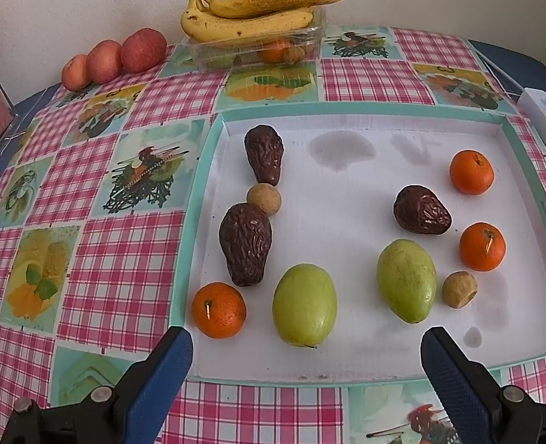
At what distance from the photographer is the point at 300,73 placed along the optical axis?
1.164 ft

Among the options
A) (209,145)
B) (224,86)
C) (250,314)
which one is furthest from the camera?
(224,86)

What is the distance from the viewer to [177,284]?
0.199 meters

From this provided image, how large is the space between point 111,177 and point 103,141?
2.94 inches

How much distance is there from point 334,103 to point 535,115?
10.61 inches

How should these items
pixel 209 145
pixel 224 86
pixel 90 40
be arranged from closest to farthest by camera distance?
pixel 209 145, pixel 224 86, pixel 90 40

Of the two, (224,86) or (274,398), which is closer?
(274,398)

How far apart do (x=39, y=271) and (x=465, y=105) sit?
1.663 feet

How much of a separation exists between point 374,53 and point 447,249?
1.037 ft

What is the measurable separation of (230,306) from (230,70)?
0.330 metres

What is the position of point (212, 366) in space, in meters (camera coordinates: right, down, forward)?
(-0.043, 0.097, 0.192)

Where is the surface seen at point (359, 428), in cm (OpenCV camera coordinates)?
(5.1, 12.9, 15.6)

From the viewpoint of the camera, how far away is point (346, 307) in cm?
19.9

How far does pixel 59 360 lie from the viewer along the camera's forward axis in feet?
0.675

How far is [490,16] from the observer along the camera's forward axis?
356 mm

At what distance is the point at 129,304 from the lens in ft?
0.744

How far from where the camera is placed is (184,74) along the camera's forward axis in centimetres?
40.8

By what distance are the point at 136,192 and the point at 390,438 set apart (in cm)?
30.4

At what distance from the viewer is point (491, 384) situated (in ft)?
0.196

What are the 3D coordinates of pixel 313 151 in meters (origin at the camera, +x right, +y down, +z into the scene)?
(0.036, -0.065, 0.276)

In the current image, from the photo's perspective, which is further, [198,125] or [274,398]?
[198,125]

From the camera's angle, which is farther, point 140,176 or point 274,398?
point 140,176

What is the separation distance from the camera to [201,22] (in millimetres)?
331
